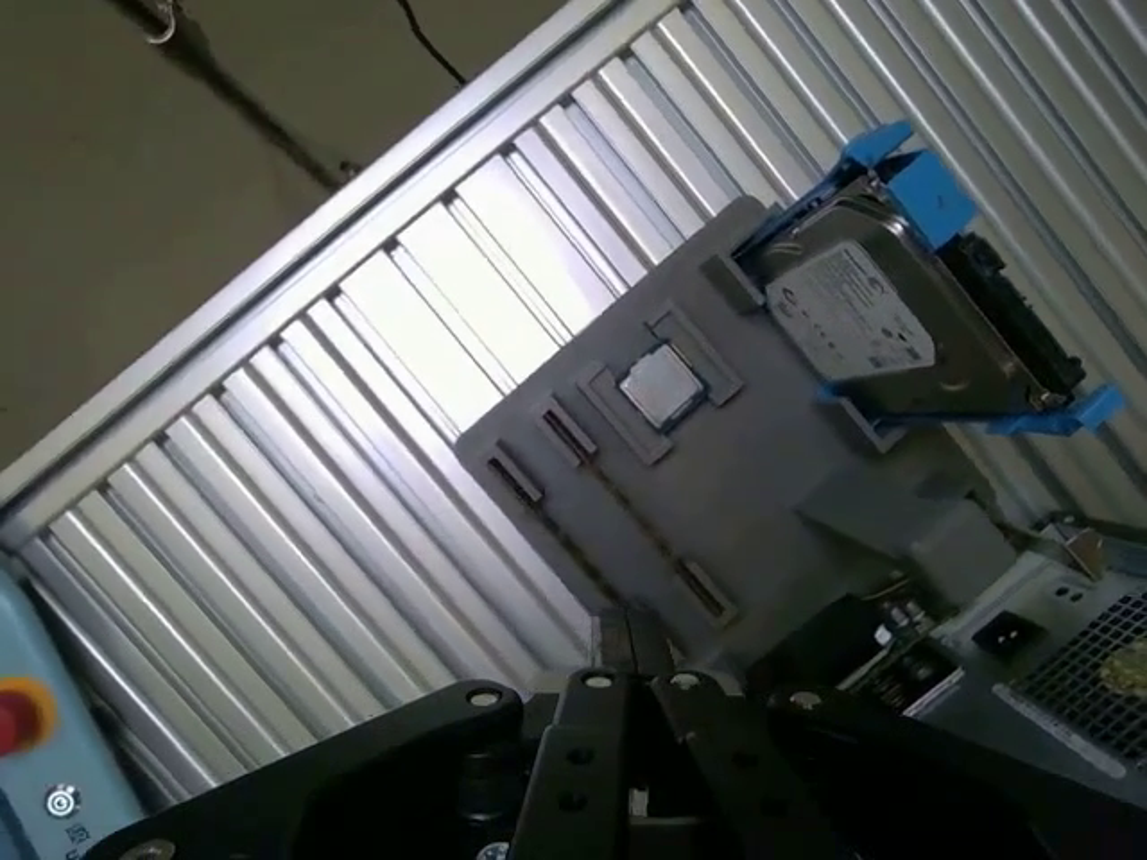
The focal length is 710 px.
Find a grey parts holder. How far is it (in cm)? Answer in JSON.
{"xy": [655, 479], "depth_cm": 37.0}
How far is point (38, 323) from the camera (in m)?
1.070
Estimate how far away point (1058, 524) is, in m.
0.373
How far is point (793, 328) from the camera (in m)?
0.346
